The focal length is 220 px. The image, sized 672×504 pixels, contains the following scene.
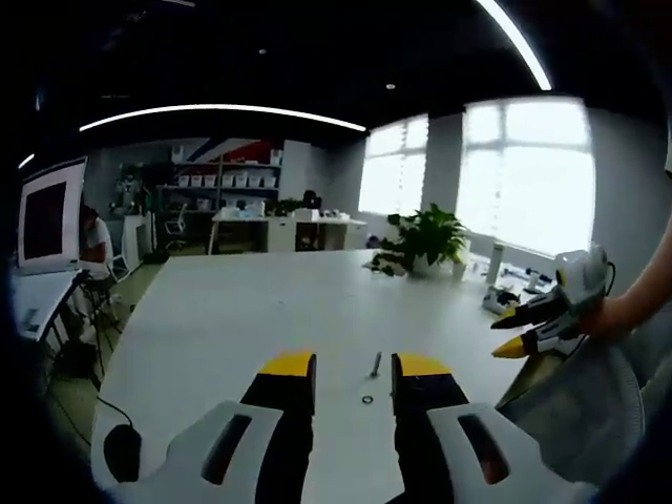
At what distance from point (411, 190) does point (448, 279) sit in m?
2.683

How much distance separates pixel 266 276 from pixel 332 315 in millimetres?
369

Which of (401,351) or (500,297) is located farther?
(500,297)

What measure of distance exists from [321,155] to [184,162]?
368.5cm

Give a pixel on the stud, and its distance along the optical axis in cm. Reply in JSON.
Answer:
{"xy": [376, 363], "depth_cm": 37.6}

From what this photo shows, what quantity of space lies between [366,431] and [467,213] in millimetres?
2834

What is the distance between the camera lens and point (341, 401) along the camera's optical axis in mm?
315

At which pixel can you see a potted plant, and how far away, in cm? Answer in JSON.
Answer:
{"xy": [425, 236], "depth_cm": 99.9}

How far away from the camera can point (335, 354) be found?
1.454ft

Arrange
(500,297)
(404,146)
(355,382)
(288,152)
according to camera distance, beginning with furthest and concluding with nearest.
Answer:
1. (288,152)
2. (404,146)
3. (500,297)
4. (355,382)

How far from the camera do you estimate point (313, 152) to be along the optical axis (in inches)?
213.34

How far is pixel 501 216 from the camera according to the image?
2.135 metres

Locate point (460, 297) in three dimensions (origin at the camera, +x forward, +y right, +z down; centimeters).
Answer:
(83.4, 45.4, 16.4)

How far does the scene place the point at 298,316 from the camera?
0.577m

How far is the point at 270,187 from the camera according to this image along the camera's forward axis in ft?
16.337

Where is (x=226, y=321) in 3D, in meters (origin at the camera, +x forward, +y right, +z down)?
(0.484, -0.316, 0.161)

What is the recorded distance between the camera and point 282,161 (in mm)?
5058

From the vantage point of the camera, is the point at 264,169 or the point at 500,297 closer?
the point at 500,297

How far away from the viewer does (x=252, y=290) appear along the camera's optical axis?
27.19 inches
